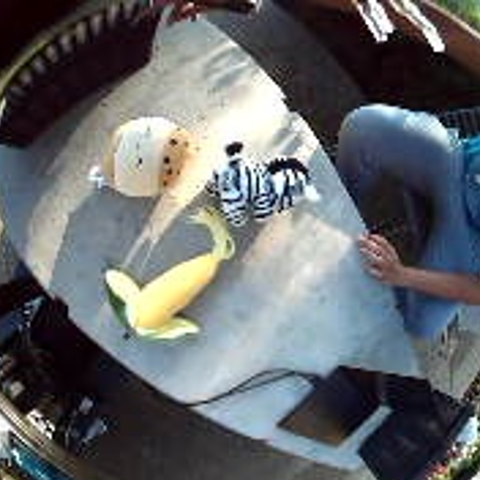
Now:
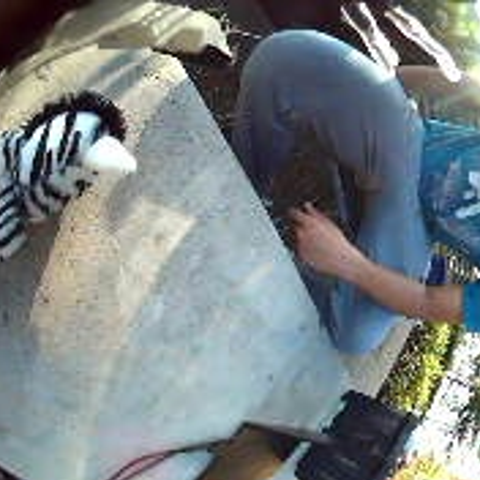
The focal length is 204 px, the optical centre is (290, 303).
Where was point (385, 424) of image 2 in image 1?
[447, 413]
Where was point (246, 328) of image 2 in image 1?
[350, 293]
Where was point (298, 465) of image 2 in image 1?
[362, 443]
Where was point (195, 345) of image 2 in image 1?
[322, 295]
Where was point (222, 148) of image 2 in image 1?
[342, 188]
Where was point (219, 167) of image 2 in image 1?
[341, 199]
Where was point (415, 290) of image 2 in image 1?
[468, 281]
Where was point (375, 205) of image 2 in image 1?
[436, 219]
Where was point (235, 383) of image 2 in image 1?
[339, 331]
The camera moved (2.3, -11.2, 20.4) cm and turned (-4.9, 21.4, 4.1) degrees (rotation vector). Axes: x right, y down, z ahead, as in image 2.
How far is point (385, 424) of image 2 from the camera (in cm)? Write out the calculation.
Match in image 1: (447, 413)
Lens distortion: too large to triangulate
Estimated depth ≈ 62.9 cm
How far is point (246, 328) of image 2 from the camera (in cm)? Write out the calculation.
Match in image 1: (350, 293)
Lens distortion: small
With the camera's turn undone = (350, 293) rotated by (4.9, -21.4, -4.1) degrees = (271, 274)
Disparity in y = 274 - 328 = -54 px
Pixels from centre = 274 - 303 = -29 px
Depth = (focal length × move down - pixels from centre × move ahead) / disparity = (204 × (-11.2) - (-29) × 20.4) / (-54) = (-2284.8 - (-591.6)) / (-54) = -1693.2 / (-54) = 31.4 cm
